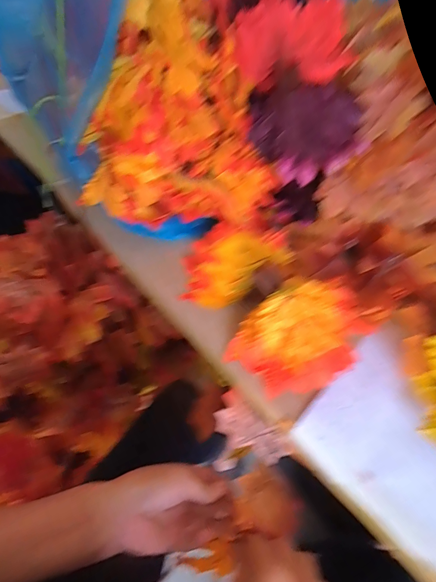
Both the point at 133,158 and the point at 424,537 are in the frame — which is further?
the point at 133,158

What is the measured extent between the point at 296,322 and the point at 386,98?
0.299 metres

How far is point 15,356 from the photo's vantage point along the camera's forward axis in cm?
47.8

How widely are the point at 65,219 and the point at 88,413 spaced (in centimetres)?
36.5

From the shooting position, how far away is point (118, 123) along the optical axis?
0.386 meters

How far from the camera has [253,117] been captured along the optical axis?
1.293 feet

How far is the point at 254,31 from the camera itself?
1.267ft

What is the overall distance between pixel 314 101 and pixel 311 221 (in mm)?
136

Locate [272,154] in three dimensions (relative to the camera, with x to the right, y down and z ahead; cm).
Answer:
(6.5, -16.4, 39.8)

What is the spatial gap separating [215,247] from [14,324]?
12.26 inches

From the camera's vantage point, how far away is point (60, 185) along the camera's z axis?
1.854ft

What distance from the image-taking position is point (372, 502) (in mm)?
277

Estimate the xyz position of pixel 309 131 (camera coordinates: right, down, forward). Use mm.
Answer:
(106, -185, 385)

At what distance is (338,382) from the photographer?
1.036 feet

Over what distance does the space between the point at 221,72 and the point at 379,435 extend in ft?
1.431

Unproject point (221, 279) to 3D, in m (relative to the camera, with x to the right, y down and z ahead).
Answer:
(0.004, -0.013, 0.371)

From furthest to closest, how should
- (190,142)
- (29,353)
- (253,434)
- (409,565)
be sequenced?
(29,353) > (190,142) > (253,434) > (409,565)

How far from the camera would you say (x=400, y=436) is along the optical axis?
292 millimetres

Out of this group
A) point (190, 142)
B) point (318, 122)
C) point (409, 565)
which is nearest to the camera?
point (409, 565)

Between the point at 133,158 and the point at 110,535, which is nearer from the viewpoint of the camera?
the point at 110,535

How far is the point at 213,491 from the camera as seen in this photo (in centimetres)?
32.9

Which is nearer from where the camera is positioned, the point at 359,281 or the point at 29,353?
the point at 359,281

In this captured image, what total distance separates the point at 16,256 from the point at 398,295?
0.493 meters
